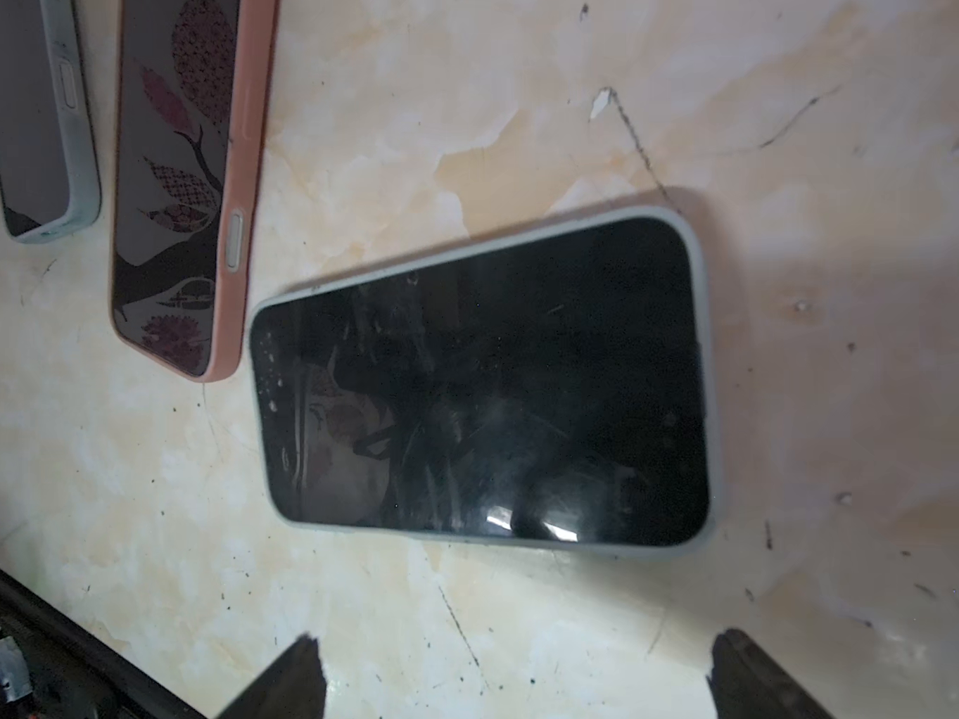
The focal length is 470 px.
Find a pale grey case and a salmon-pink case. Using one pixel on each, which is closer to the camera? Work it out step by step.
Pale grey case: pixel (706, 369), depth ≈ 10.1 cm
Salmon-pink case: pixel (245, 134), depth ≈ 15.9 cm
Compare the depths: 10.1 < 15.9
Closer to the camera: pale grey case
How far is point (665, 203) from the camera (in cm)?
11.2
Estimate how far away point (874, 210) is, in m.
0.09
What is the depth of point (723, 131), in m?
0.10
